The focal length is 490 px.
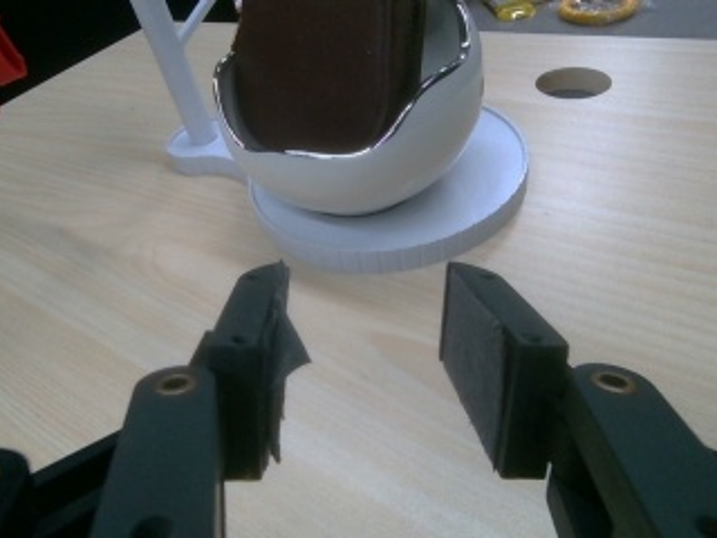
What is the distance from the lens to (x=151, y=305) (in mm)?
259

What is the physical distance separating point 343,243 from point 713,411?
164 mm

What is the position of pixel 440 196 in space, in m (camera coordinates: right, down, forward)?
(0.043, -0.039, 0.263)

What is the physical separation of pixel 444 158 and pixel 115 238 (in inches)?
8.56

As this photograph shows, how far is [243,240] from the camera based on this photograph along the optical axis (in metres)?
0.287

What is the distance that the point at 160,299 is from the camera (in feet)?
0.860

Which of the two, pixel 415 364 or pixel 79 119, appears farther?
pixel 79 119

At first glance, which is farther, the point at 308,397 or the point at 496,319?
the point at 308,397

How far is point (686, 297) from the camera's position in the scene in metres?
0.218

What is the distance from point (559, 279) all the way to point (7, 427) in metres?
0.267

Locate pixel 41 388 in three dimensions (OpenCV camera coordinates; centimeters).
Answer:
(-15.7, 6.0, 22.9)

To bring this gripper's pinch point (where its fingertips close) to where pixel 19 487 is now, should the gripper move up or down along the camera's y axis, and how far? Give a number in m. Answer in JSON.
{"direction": "down", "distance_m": 0.018}

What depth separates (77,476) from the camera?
61 millimetres

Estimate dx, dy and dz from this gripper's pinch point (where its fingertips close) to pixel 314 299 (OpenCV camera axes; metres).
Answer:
(-0.023, 0.009, 0.134)

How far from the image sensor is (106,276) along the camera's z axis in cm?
28.2

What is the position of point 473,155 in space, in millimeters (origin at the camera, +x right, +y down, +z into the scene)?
(65, -64, 280)

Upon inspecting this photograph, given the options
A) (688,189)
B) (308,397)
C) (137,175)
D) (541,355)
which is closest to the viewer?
(541,355)

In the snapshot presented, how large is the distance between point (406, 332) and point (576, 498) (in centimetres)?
15.3

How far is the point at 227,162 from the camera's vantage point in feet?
1.097

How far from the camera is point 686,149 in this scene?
11.36 inches

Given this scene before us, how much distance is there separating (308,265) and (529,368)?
0.645 ft

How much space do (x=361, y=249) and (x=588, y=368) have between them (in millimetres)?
177

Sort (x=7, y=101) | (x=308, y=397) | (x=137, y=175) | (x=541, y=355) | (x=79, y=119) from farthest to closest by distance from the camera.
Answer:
(x=7, y=101)
(x=79, y=119)
(x=137, y=175)
(x=308, y=397)
(x=541, y=355)

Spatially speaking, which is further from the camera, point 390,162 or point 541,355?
point 390,162

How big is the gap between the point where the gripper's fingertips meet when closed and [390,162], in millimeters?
111

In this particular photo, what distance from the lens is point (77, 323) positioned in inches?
10.12

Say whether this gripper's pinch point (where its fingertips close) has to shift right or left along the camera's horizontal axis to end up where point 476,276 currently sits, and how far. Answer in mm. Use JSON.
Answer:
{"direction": "right", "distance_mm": 23}
